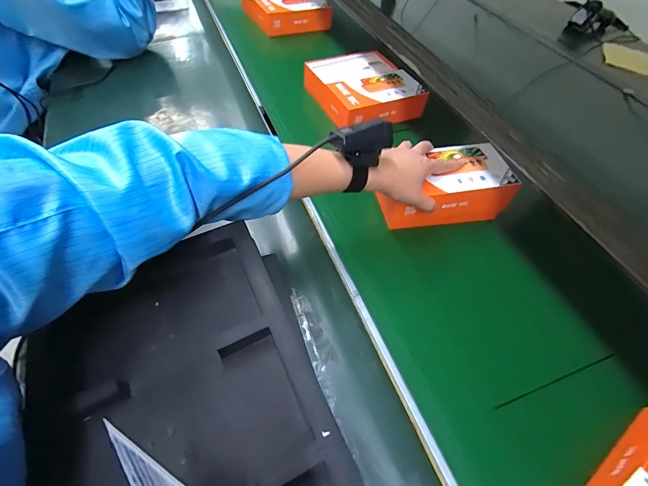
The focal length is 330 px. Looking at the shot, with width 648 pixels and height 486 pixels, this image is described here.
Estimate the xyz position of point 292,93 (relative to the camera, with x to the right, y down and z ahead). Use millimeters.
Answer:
(-109, -519, 1138)

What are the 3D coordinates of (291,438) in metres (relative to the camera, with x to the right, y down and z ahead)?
(-0.026, 0.153, 0.256)

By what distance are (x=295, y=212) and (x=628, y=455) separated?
456 millimetres

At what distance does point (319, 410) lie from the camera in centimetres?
26.3

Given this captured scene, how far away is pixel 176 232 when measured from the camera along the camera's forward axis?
0.935 feet

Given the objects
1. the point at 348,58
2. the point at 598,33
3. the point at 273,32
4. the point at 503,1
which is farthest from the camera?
the point at 503,1

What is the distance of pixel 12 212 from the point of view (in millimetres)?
194

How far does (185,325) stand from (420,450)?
10.59 inches

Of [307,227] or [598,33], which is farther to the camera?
[598,33]

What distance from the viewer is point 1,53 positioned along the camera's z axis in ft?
2.22

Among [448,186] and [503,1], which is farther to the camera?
[503,1]

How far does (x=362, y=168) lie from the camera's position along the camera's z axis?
0.38 metres

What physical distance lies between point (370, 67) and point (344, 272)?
502 mm

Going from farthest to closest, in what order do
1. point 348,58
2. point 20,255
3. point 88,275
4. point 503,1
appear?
point 503,1, point 348,58, point 88,275, point 20,255

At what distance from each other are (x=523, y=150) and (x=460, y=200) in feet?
0.99

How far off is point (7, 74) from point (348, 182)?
0.83 metres

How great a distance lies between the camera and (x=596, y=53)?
102.9 cm

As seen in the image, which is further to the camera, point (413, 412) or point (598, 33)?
point (598, 33)

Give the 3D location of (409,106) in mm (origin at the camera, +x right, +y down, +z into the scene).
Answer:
(172, -274, 655)

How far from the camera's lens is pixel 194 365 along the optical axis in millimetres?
300

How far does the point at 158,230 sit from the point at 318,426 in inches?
7.99

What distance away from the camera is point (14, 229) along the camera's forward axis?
7.60 inches

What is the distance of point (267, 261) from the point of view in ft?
1.38
